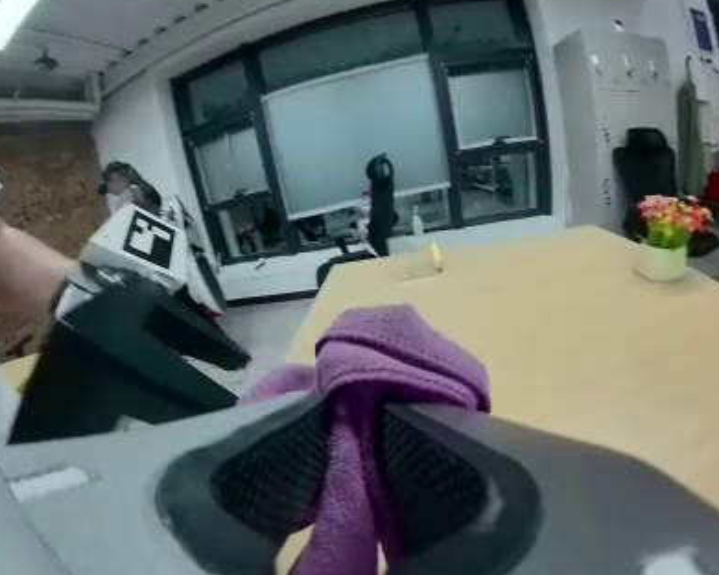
Can you measure the surface at [260, 358] to the surface at [294, 109]? Answer in metres.

About 2.09 m, straight-line.

Find the depth of the surface at [485, 139]. Answer in metres.

Roughly 2.10 m from the viewpoint.

From this vantage point, how far off is the surface at [260, 358]? Answer in metres.

Approximately 1.82 m.

am i right that the surface at [478, 133] is further from camera than the surface at [565, 410]

Yes

The surface at [500, 223]: less than 1 m from camera?

No

How far is the surface at [294, 109] from where the picture was taken? Answer in metres.

About 2.17 m from the camera.

What's the range from the camera to the surface at [450, 37]? Answer in metres.

I'd say 1.79 m.

